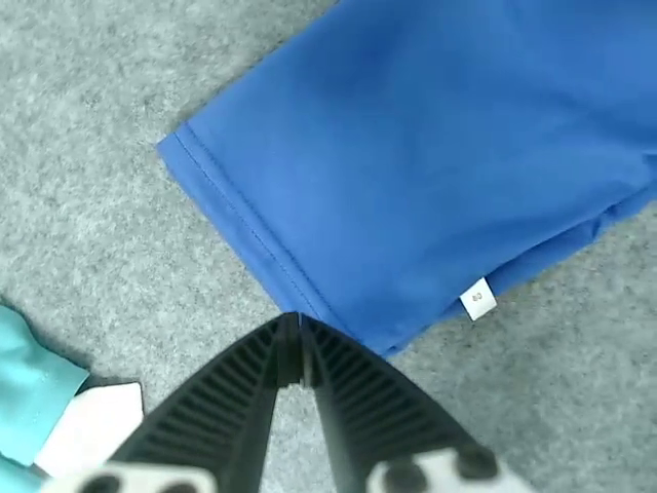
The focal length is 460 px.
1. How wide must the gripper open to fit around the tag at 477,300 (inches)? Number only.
0.6
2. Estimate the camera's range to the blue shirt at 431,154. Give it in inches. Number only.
8.5
